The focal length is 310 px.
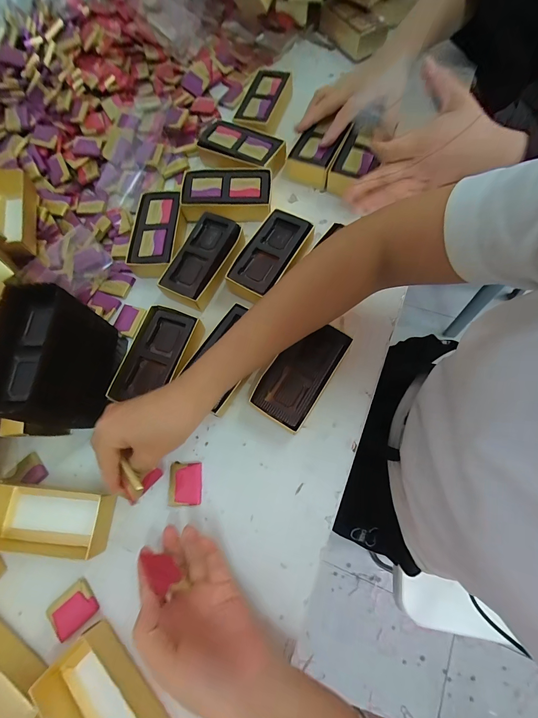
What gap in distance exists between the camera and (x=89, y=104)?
1.644 ft

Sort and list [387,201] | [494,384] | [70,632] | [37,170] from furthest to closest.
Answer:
[37,170], [387,201], [70,632], [494,384]

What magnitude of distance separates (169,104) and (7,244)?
1.085ft

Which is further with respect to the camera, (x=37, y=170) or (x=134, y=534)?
(x=37, y=170)

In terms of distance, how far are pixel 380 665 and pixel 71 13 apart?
60.14 inches

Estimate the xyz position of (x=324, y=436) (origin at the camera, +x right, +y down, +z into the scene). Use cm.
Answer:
(5.7, 8.1, 31.6)

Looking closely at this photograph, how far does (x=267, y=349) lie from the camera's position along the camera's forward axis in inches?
10.84

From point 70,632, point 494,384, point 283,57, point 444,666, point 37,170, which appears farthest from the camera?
point 444,666

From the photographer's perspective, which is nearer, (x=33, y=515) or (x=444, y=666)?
(x=33, y=515)

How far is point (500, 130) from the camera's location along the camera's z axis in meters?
0.33

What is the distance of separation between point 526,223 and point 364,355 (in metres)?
0.18

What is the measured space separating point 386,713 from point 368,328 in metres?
1.01

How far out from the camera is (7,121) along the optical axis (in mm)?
465

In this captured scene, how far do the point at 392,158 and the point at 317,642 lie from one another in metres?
1.09

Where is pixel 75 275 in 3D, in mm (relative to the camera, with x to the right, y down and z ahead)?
(-255, -108, 409)

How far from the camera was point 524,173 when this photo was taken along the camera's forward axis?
19.7 centimetres

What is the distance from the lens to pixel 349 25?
1.663 ft

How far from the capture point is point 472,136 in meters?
0.33

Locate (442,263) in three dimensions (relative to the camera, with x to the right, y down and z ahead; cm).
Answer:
(13.7, -7.5, 24.5)

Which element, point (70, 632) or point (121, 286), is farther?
point (121, 286)

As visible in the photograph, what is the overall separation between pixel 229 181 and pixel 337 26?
36.9 cm

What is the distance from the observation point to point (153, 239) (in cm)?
39.0

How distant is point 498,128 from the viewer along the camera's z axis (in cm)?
33.4
